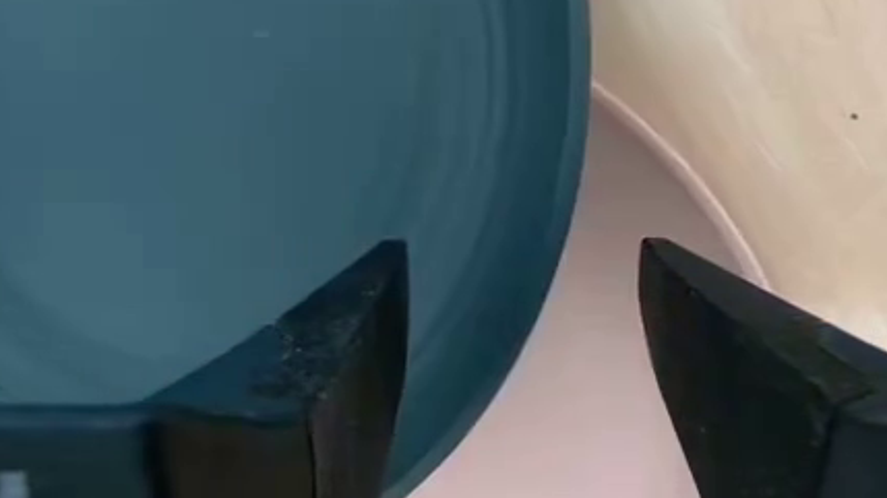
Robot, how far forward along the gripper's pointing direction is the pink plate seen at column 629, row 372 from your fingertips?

3.1 centimetres in the pointing direction.

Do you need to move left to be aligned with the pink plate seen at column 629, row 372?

No.

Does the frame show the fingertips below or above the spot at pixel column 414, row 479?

The fingertips appear above the spot at pixel column 414, row 479 in the frame.

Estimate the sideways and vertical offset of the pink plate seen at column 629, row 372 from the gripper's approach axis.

It's 2.7 centimetres to the right and 4.7 centimetres down.

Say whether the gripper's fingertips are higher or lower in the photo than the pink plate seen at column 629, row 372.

In the photo, the gripper's fingertips appear higher than the pink plate seen at column 629, row 372.

